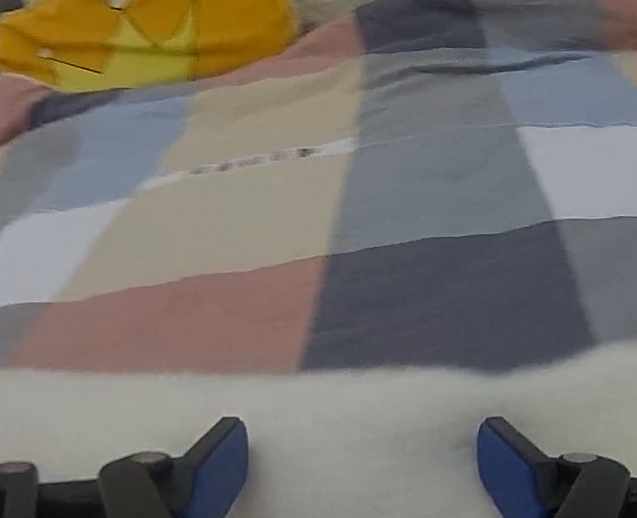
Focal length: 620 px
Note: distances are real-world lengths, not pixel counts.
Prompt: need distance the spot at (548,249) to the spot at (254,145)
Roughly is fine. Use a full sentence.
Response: The Euclidean distance from the spot at (548,249) to the spot at (254,145) measures 37 centimeters.

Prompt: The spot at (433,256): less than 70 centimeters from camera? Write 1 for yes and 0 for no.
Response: 1

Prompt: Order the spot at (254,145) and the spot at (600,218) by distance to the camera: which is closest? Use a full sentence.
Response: Of the spot at (600,218) and the spot at (254,145), the one nearer the lens is the spot at (600,218).

